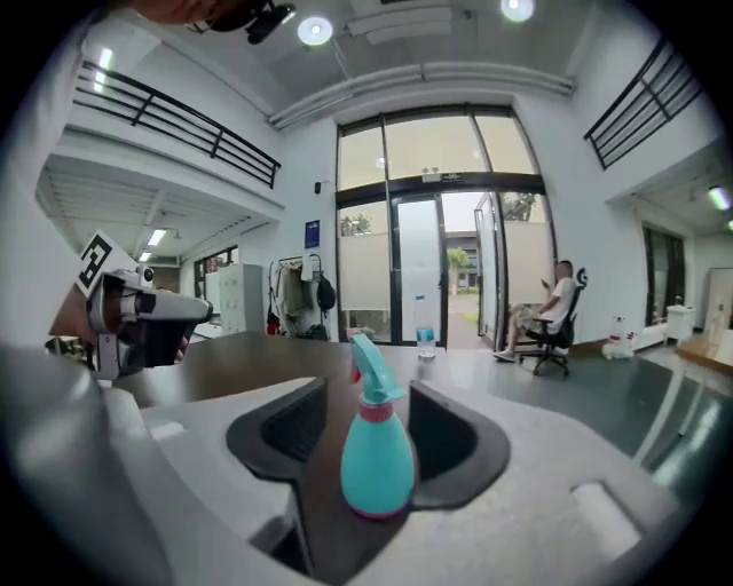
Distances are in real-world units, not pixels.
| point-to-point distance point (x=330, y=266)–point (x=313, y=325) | 0.9 meters |
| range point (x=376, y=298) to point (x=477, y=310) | 1.7 meters |
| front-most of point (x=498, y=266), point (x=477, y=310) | point (x=498, y=266) |
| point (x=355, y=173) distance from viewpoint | 2.6 meters |
